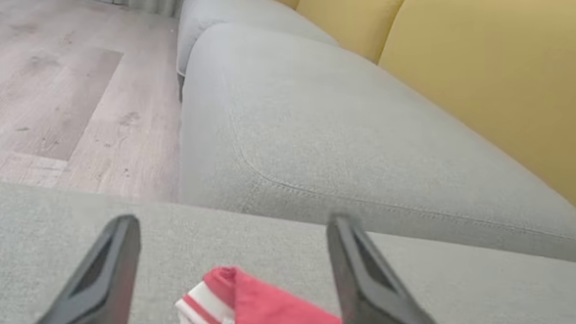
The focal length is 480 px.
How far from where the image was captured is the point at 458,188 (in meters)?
0.65

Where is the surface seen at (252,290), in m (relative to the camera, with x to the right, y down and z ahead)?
(-0.016, 0.056, 0.205)

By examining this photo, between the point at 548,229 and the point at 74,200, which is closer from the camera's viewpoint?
the point at 74,200

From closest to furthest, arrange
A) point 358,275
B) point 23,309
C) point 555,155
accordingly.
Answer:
1. point 358,275
2. point 23,309
3. point 555,155

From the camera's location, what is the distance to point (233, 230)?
0.36m

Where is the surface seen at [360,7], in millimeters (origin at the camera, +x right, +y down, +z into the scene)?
(263, -571, 1845)

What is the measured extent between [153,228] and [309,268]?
0.362 ft

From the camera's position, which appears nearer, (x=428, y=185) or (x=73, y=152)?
(x=428, y=185)

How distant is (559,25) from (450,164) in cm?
46.2

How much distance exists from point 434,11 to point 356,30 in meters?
0.46

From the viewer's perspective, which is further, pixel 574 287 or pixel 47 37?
pixel 47 37

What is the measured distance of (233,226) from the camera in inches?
14.35

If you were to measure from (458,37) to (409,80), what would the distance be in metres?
0.21

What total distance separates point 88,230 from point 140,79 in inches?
66.14

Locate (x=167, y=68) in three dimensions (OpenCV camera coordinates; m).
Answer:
(-0.548, -0.426, 2.137)

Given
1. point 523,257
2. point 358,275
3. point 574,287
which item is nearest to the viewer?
point 358,275

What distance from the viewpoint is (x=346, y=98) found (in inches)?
33.70

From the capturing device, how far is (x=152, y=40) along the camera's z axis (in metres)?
2.54

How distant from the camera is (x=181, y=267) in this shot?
0.28 m

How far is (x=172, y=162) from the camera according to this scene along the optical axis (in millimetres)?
1279

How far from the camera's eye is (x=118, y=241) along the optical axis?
0.292 feet

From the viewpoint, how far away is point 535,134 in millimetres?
933

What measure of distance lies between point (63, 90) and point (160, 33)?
134.3 centimetres
